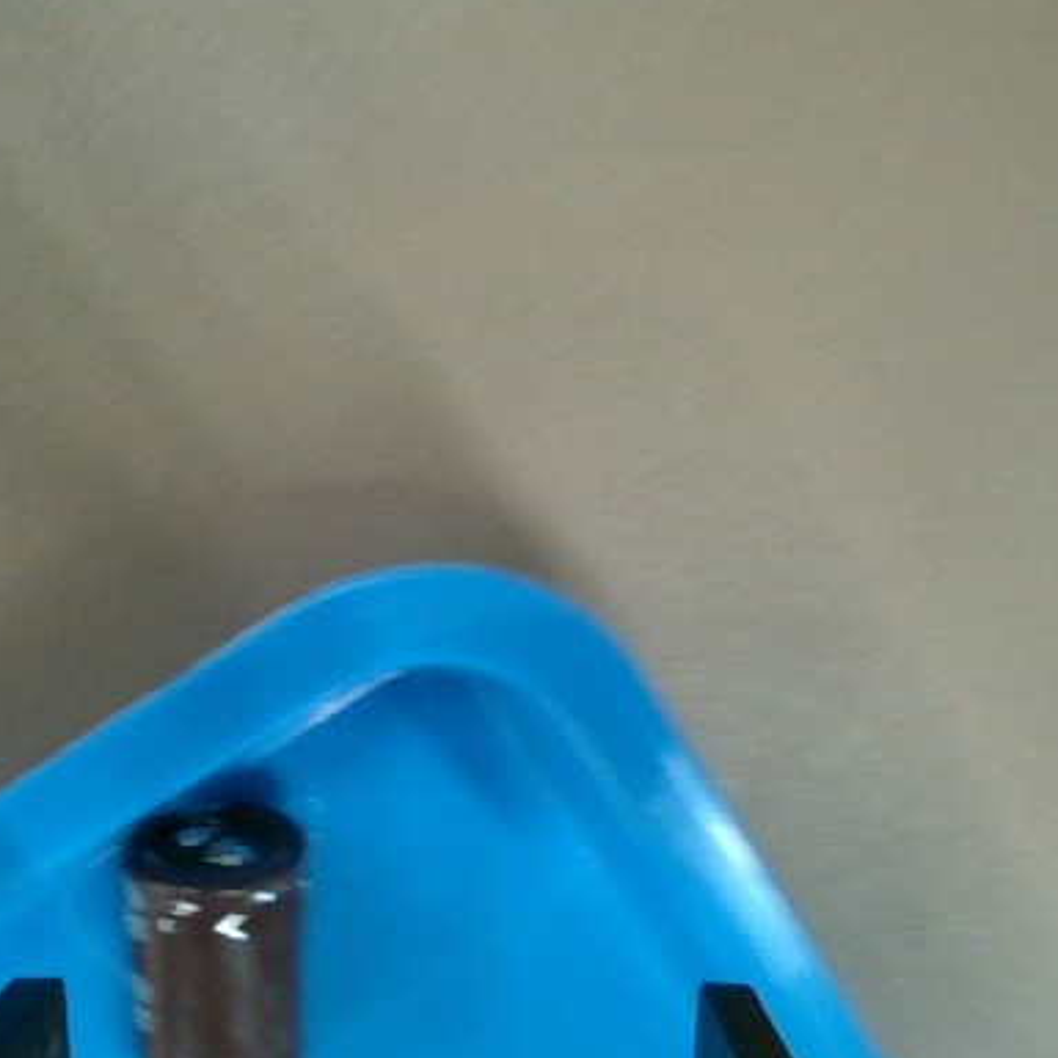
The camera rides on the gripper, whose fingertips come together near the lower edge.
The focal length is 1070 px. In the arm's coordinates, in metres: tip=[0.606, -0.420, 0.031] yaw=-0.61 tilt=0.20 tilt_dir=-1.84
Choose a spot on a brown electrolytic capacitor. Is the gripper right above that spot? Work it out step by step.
Brown electrolytic capacitor: at (216, 885)
Going straight down, the gripper lands at: (381, 925)
Offset right in the picture ≈ -0.025 m
Offset up in the picture ≈ 0.022 m
Picture right, in the arm's axes = (cos(yaw), sin(yaw)) = (cos(-0.61), sin(-0.61)) = (0.820, -0.573)
Picture up, in the arm's axes = (-sin(yaw), cos(yaw)) = (0.573, 0.820)
Move = offset right * picture right + offset up * picture up = -0.025 * (0.820, -0.573) + 0.022 * (0.573, 0.820) = (-0.008, 0.032) m
Goal = tip + move = (0.606, -0.420) + (-0.008, 0.032) = (0.598, -0.388) m
Distance to move = sqrt((-0.008)^2 + 0.032^2) = 0.033 m
Lined up (within 0.02 m)? 0.033 >= 0.02, so no
